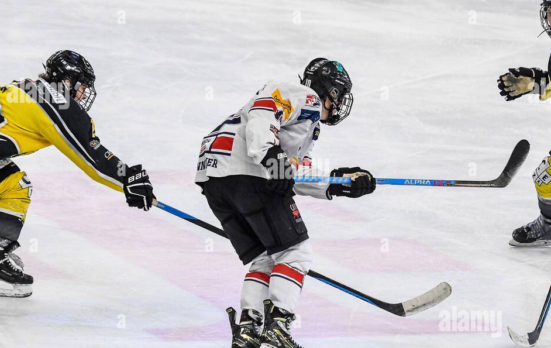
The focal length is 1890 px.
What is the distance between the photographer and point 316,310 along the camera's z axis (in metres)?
9.05

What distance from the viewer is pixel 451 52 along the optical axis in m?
17.6

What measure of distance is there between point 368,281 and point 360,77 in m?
6.82

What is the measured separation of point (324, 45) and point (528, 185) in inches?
199

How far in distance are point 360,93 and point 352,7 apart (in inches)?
148

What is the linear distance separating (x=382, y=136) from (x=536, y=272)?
4160mm

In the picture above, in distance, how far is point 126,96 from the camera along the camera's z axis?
49.6 feet

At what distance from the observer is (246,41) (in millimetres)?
17615

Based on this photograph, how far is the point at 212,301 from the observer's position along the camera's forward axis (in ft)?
30.0

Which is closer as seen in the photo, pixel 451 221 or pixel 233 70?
pixel 451 221

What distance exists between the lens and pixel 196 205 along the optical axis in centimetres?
1186

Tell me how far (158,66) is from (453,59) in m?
2.85

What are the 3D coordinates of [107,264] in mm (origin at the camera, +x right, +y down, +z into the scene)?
(-896, 480, 10069)

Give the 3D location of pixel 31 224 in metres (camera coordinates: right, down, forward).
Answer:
(-1.43, 0.30, 11.09)

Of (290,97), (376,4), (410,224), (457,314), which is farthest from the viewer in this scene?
(376,4)

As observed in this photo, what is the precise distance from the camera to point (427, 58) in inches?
680

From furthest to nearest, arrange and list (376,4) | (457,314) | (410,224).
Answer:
(376,4) → (410,224) → (457,314)

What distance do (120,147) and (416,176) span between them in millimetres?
2150

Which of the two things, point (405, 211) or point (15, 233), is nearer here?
point (15, 233)

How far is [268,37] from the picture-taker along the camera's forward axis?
17.8 meters

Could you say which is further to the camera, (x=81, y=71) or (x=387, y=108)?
(x=387, y=108)

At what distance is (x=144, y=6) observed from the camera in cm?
1869

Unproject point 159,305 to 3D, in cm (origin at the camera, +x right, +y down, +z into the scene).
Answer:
(-55, 63, 902)
